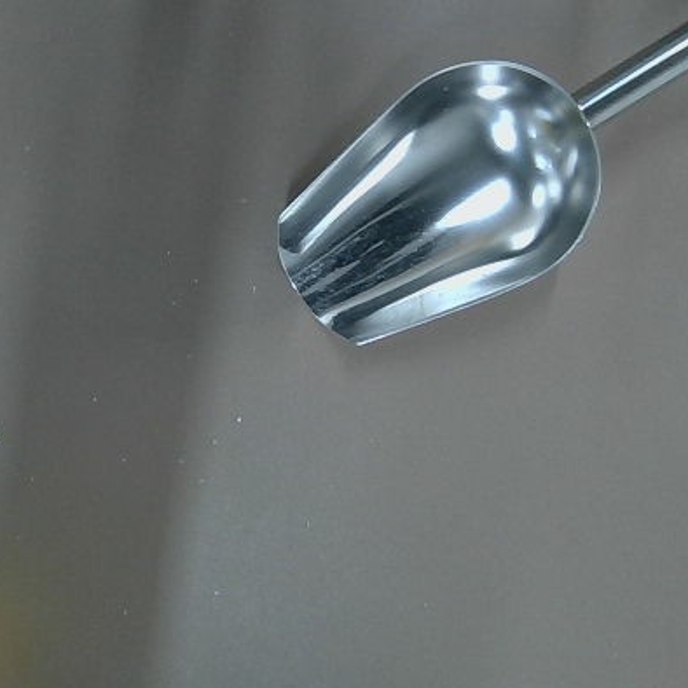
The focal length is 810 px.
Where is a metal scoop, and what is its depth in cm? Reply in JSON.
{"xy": [463, 192], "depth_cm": 35.3}
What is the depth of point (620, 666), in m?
0.40
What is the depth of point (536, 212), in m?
0.35
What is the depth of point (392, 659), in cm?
39.8
